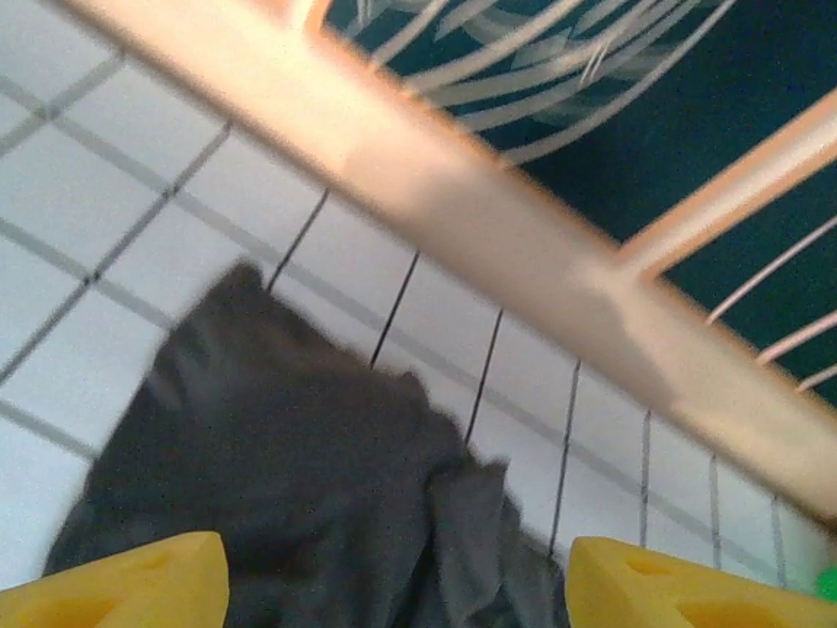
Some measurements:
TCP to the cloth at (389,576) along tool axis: 168 mm
